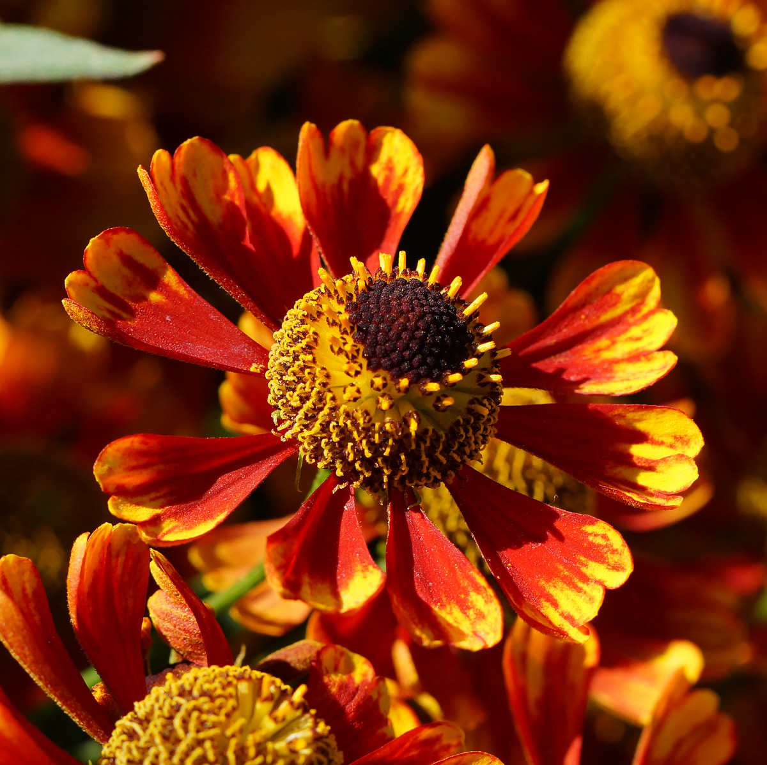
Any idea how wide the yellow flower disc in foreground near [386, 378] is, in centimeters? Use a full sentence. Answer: In reality, the yellow flower disc in foreground near [386, 378] is 1.9 centimeters wide.
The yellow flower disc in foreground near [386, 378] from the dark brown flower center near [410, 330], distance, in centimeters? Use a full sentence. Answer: Measured point to point, the yellow flower disc in foreground near [386, 378] and the dark brown flower center near [410, 330] are 0.4 centimeters apart.
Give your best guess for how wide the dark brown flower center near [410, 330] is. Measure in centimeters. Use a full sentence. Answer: The estimated width of the dark brown flower center near [410, 330] is 1.0 centimeters.
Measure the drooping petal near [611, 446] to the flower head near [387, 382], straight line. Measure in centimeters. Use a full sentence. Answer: The distance of the drooping petal near [611, 446] from the flower head near [387, 382] is about 2.0 centimeters.
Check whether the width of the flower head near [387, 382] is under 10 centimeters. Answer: yes
